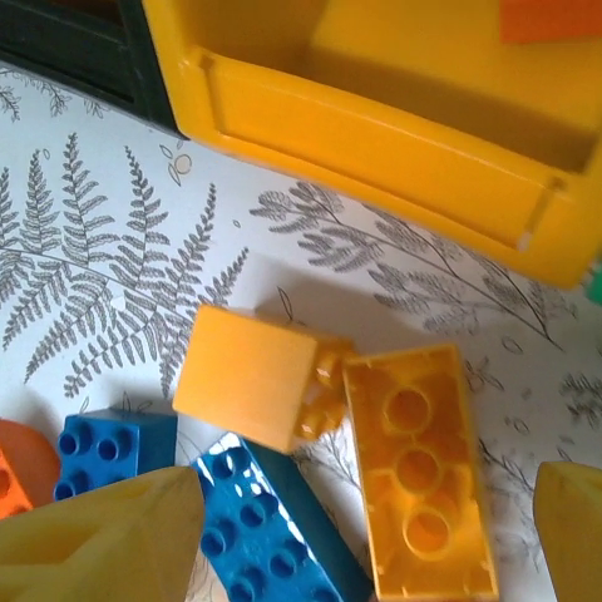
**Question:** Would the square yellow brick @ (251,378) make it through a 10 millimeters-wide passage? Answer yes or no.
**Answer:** no

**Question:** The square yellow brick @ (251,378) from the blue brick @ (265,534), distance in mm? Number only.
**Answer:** 48

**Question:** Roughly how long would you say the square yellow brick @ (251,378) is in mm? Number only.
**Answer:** 48

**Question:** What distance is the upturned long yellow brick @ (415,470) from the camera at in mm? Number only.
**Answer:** 131

